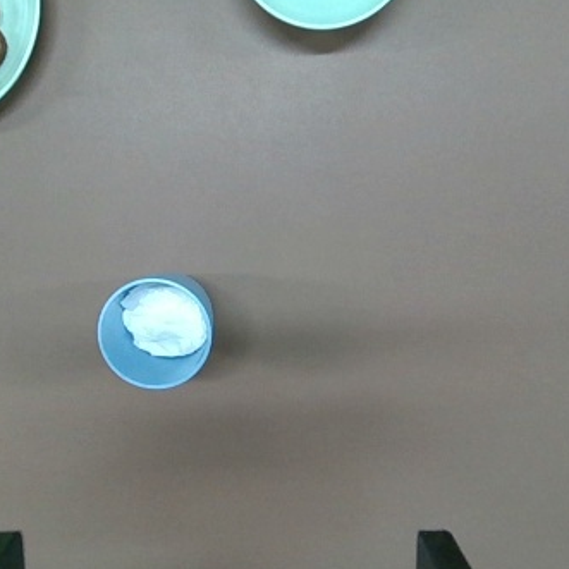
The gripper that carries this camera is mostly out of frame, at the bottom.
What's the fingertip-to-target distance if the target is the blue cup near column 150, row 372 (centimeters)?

33.9 cm

